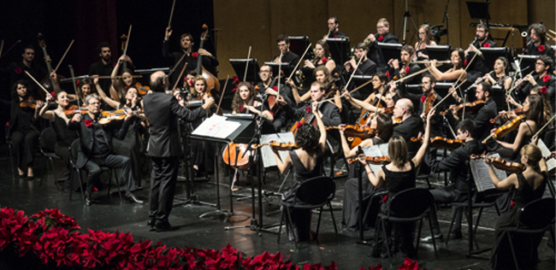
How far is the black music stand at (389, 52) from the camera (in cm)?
1806.2
